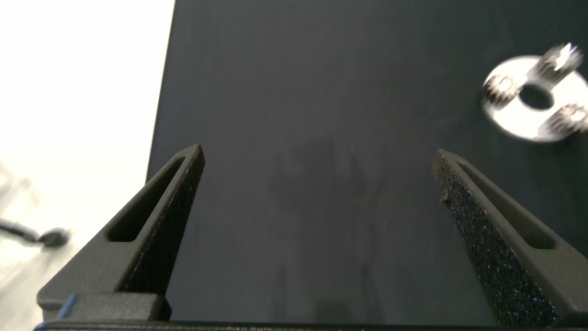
Of the pair the spot at (212, 163) and the spot at (75, 279), the one farther out is the spot at (212, 163).
Of the spot at (583, 229) and the spot at (157, 74), nearest the camera position is the spot at (583, 229).
Seen from the camera, the spot at (237, 79) lies at a depth of 50.3 centimetres.
In this image, the depth of the spot at (326, 97) is roughly 47.3 centimetres.
Going straight from the spot at (326, 97) to the spot at (237, 79) covers 15.4 centimetres.
